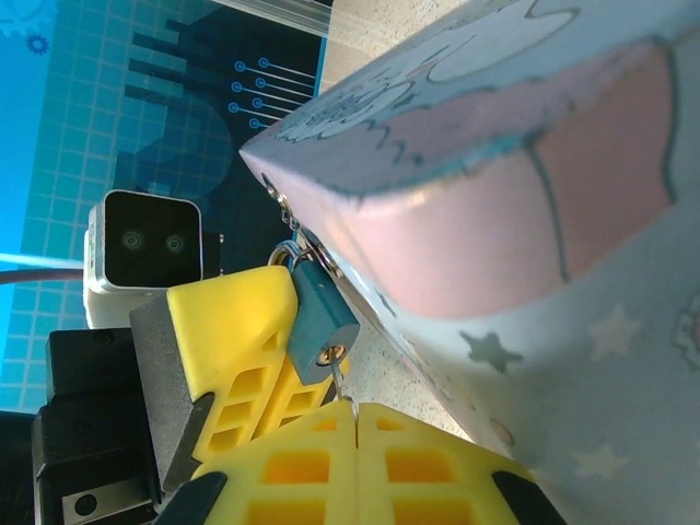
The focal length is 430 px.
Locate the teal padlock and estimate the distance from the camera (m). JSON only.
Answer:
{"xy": [319, 317], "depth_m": 0.109}

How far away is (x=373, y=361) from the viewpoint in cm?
36.2

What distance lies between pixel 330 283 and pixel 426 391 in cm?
19.3

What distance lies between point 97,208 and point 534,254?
18.4cm

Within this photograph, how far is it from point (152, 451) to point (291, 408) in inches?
1.98

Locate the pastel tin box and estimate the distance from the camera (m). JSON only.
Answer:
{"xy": [514, 186], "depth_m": 0.045}

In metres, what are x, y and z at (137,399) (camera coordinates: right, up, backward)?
(-0.076, -0.047, -0.151)

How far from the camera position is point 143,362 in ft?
0.441

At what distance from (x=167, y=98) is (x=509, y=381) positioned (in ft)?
2.585

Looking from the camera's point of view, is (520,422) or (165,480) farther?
(165,480)

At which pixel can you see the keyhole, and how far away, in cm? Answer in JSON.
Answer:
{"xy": [334, 352], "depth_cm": 11.4}

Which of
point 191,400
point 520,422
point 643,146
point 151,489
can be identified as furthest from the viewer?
point 151,489

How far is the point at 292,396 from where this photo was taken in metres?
0.133

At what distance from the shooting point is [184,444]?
0.380 feet

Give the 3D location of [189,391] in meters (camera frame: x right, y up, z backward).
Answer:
(-0.042, -0.032, -0.111)

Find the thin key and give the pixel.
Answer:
(341,383)

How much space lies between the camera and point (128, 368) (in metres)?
0.154

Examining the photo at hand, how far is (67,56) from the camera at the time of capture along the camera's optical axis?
0.662 m

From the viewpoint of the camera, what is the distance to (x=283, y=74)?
77.5 cm

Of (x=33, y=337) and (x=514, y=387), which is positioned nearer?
(x=514, y=387)

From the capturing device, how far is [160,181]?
71.1cm
